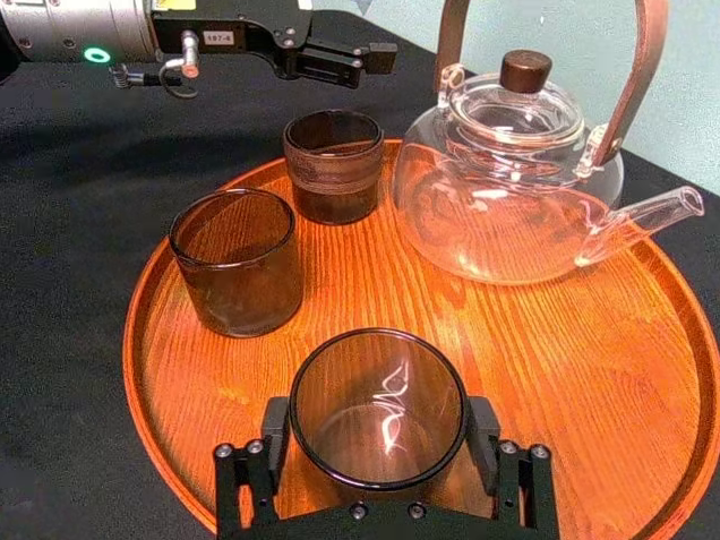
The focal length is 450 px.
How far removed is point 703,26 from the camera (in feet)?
1.134

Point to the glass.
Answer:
(377, 408)

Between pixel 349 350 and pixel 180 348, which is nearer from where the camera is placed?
pixel 349 350

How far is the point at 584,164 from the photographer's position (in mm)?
236

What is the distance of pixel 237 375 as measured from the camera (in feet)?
0.782

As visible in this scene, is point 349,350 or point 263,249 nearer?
point 349,350

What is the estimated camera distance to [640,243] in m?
0.299

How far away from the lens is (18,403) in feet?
0.756

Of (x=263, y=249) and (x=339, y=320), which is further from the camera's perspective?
(x=263, y=249)

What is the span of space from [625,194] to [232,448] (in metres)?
0.367

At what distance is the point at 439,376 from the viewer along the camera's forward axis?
0.181m

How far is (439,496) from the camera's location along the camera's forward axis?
0.616ft

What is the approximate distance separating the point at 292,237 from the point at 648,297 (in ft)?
0.731

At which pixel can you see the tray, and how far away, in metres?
(564, 371), 0.239 metres

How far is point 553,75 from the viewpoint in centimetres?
47.4

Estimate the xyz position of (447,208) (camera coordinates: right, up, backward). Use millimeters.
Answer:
(52, 36, -262)

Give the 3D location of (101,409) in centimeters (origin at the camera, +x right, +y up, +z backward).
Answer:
(-13.3, -7.2, -22.8)

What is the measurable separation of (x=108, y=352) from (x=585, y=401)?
26.2cm

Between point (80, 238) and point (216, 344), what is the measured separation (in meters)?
0.159
